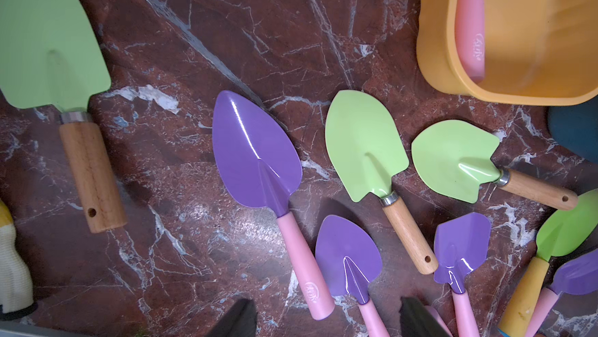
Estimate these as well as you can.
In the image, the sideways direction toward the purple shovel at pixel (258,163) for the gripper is left.
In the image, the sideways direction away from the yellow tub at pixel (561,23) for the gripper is left.
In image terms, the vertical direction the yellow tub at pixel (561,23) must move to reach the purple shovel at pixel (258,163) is down.
